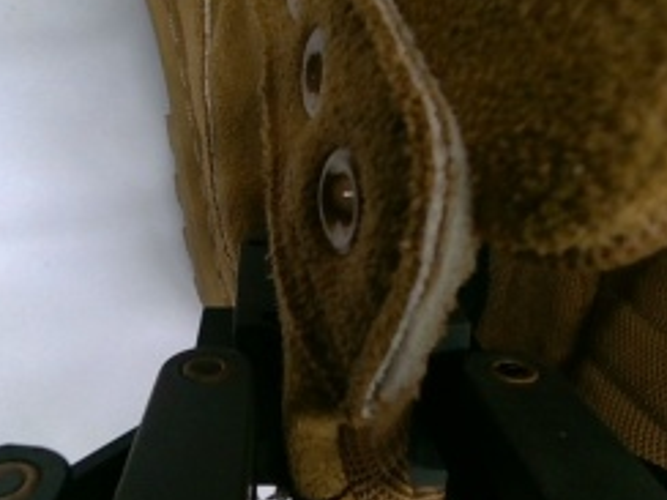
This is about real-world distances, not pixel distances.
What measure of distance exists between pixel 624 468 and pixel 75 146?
0.541ft

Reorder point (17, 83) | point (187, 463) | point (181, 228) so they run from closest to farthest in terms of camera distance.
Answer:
point (187, 463) < point (17, 83) < point (181, 228)

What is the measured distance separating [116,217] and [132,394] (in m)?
0.070

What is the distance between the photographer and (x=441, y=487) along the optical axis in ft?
0.255

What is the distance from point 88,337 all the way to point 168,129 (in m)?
0.078

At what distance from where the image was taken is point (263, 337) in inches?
3.35

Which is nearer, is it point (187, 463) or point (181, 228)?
point (187, 463)

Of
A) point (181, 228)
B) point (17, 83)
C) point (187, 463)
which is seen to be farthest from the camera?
point (181, 228)

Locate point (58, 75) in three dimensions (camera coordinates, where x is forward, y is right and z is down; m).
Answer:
(0.166, -0.080, -0.051)

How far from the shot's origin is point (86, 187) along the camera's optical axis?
0.179 m

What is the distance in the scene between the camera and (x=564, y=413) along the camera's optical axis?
69 millimetres

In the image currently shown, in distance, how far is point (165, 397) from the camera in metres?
0.067

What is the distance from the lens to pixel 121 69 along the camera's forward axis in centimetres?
17.1

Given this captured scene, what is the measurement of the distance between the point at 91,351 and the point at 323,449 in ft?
0.500

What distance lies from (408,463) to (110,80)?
14.4 centimetres

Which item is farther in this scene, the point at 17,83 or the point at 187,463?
the point at 17,83

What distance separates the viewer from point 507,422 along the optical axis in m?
0.067

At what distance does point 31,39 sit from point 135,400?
0.129 metres

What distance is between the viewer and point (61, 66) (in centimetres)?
16.5

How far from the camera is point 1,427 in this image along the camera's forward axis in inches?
7.93

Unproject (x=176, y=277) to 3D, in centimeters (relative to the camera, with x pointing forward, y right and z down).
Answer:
(20.2, -5.5, 0.9)

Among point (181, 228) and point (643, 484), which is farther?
point (181, 228)

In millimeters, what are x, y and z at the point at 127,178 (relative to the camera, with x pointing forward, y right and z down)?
(183, -66, -23)
